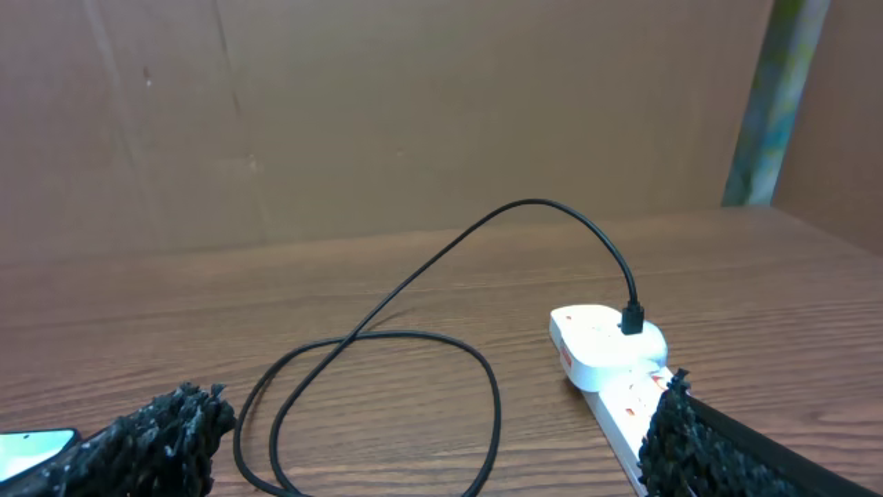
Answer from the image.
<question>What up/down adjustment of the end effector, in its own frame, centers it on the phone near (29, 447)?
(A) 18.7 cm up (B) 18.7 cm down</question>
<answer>B</answer>
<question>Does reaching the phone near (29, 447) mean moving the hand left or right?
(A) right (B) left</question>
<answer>B</answer>
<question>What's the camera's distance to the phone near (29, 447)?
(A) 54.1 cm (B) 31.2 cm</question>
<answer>B</answer>
